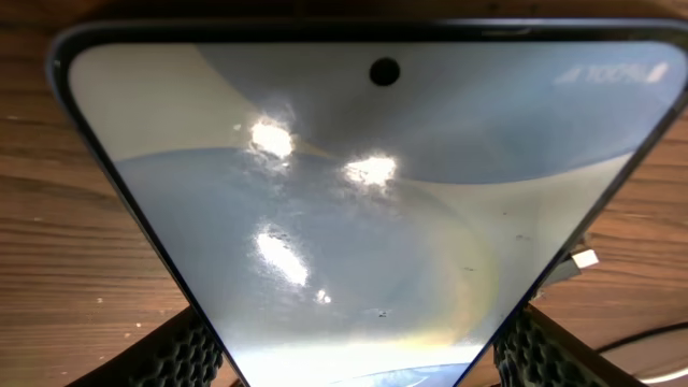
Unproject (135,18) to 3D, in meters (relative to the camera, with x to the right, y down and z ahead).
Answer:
(-0.032, -0.027, 0.053)

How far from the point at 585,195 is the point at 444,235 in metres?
0.026

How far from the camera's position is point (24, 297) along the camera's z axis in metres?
0.106

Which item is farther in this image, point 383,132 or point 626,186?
point 626,186

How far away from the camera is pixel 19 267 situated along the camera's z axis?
0.313ft

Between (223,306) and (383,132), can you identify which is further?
(223,306)

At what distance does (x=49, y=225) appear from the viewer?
0.084 m

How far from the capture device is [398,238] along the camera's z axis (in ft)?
0.221

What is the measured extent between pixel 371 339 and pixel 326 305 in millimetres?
18

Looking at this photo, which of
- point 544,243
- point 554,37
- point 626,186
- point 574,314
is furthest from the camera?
point 574,314

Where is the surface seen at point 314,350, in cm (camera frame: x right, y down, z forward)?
(-0.8, 4.1, 9.1)

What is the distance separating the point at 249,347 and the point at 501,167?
0.074 metres

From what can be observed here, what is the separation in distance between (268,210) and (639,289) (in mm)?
205

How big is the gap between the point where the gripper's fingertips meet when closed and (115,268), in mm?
68

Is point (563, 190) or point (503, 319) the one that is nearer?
point (563, 190)

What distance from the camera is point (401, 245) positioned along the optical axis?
2.70 inches

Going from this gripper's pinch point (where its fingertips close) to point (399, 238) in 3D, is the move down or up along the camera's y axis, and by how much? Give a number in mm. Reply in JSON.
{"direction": "up", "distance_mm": 25}

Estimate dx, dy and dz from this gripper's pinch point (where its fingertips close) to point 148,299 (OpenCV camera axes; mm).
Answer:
(-65, 2, 22)

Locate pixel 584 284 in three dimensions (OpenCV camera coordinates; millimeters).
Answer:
(111, 42, 160)

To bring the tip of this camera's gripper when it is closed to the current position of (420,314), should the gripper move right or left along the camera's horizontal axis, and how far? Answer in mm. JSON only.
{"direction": "right", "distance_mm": 19}

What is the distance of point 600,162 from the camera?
0.059 metres

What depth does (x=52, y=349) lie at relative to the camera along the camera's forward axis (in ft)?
0.449

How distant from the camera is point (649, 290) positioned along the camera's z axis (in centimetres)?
18.0

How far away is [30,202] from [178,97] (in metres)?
0.057

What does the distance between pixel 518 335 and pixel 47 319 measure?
148mm

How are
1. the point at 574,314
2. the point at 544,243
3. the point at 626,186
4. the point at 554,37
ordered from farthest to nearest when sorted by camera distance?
the point at 574,314
the point at 626,186
the point at 544,243
the point at 554,37

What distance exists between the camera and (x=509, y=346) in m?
0.085
